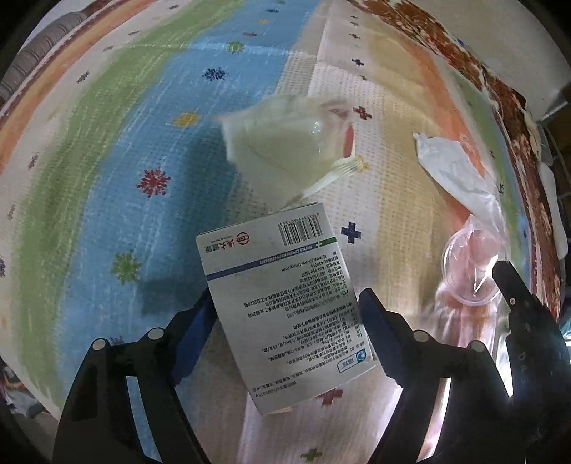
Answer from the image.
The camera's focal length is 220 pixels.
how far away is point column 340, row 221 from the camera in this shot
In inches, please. 6.0 in
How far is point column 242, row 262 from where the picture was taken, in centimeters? 10.1 cm
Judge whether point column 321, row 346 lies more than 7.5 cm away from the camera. yep
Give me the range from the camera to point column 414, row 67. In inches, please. 10.0 in
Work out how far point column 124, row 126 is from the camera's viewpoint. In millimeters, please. 126 mm
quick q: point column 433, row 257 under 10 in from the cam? yep
